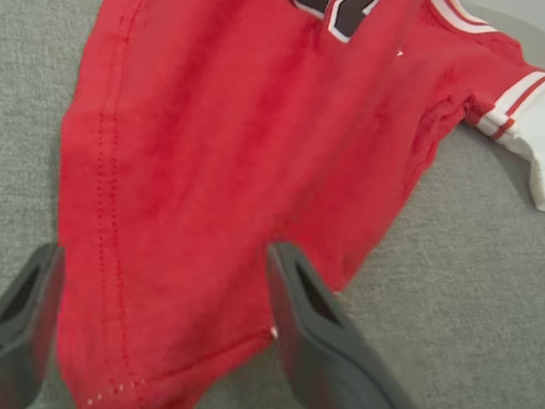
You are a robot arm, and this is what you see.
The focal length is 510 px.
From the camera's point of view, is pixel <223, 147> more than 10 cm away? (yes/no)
Yes
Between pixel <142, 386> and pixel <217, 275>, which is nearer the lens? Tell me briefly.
Going with pixel <142, 386>.
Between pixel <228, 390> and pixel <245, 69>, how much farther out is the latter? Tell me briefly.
7.1 cm, approximately.
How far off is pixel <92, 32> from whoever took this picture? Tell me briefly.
The camera is 19.8 cm from pixel <92, 32>.
